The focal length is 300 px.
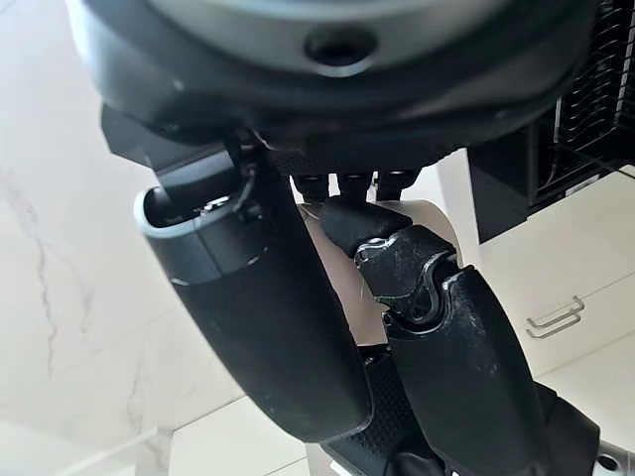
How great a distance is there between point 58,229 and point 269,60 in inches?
24.19

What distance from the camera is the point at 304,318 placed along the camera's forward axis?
74 millimetres

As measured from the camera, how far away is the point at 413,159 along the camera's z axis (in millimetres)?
77

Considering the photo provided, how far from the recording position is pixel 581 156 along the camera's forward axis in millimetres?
492

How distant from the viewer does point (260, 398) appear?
87mm

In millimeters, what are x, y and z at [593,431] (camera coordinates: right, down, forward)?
(130, 86, 137)

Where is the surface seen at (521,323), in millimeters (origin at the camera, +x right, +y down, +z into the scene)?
(529, 194, 770)

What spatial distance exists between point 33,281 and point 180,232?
0.698m

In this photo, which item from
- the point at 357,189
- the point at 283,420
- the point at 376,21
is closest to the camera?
the point at 376,21

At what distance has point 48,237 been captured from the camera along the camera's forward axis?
1.648ft

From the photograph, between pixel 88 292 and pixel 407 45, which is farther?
pixel 88 292

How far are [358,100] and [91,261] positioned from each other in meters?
0.649

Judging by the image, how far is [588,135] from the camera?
47.8 centimetres

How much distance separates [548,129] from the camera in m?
0.450

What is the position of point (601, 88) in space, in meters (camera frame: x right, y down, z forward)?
(0.429, -0.241, 0.440)

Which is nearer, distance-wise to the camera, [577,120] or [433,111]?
[433,111]

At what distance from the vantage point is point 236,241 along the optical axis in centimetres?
6.3

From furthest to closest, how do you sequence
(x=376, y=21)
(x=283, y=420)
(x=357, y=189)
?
(x=357, y=189) > (x=283, y=420) > (x=376, y=21)

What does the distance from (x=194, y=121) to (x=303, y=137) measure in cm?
2.1

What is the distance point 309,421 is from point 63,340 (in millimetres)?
809

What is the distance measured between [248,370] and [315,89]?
0.068m

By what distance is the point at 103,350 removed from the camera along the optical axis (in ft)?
2.307

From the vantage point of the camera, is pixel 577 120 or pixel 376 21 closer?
pixel 376 21
